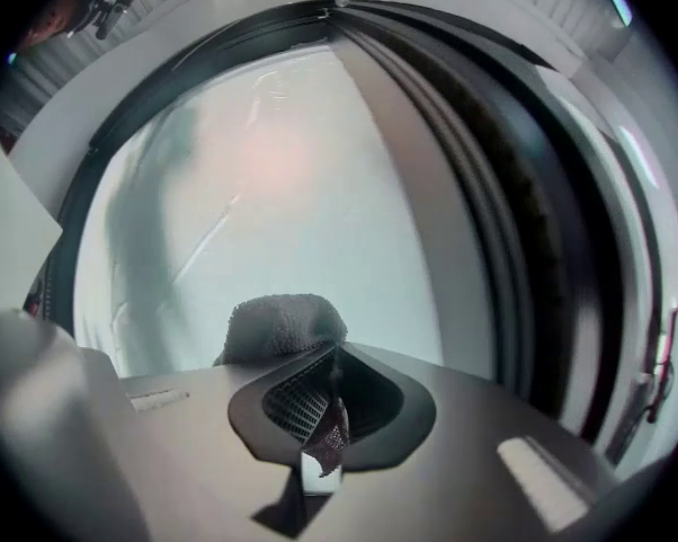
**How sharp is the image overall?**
Somewhat soft and blurry, with fisheye distortion

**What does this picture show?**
A fisheye view shows a dark gripper mount in front of a large, pale, glossy surface framed by dark curved bands, with a dark, rough-textured object near the middle.

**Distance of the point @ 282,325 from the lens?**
About 0.097 meters.

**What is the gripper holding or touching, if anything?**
A dark, rough-textured object is right at the gripper's tip, but it isn't clear whether the gripper is holding it.

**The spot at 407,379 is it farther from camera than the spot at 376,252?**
No.

